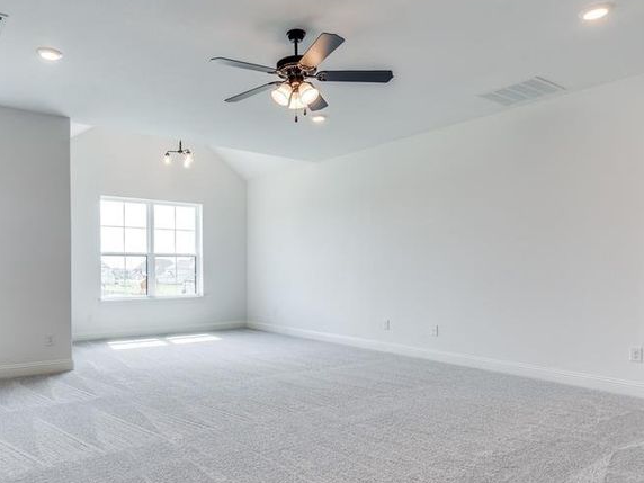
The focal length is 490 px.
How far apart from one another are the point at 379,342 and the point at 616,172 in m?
3.24

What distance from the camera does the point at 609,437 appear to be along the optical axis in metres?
3.44

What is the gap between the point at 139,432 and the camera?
3.11 m

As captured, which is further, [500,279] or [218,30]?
[500,279]

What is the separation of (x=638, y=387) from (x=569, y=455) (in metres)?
1.90

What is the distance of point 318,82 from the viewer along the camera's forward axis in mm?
4400

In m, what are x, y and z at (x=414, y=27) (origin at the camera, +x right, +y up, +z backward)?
(0.60, 1.44, -3.52)

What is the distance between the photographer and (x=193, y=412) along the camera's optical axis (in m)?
3.62

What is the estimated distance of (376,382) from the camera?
15.8 ft

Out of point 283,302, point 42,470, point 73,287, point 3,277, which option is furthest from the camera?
point 283,302

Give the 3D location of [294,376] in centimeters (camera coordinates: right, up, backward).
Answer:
(-30, -141, -498)

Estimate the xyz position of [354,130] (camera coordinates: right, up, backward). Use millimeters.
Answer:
(344, 1309, -5999)

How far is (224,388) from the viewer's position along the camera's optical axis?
14.4 ft

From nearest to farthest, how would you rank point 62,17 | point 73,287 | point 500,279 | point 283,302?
point 62,17
point 500,279
point 73,287
point 283,302

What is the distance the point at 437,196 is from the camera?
6.12 meters

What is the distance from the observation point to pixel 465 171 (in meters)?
5.85

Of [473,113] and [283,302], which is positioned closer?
[473,113]

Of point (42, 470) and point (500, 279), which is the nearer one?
point (42, 470)

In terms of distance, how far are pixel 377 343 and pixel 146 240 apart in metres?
4.13

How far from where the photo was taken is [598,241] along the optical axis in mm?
4845

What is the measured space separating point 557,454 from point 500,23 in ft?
9.13

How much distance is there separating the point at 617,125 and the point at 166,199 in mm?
6159

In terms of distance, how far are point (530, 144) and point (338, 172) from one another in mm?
2777
